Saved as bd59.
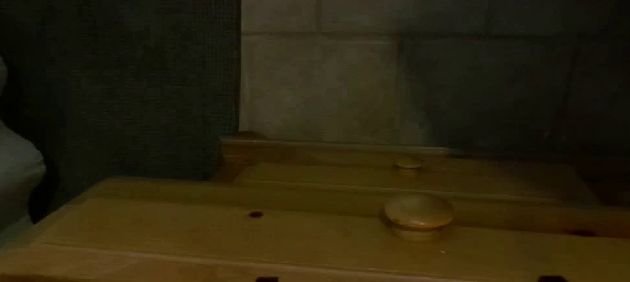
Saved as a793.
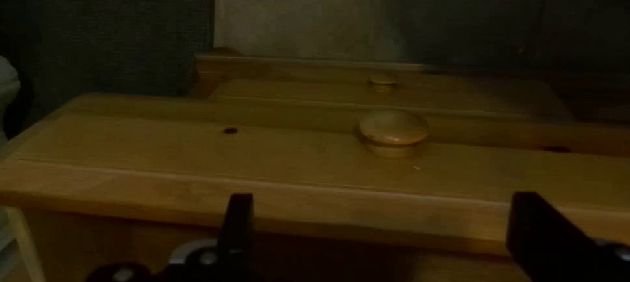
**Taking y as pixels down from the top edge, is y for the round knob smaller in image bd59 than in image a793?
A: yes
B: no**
B

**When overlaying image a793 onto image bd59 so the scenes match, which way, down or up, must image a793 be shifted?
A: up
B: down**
B

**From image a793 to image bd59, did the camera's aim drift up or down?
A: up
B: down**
A

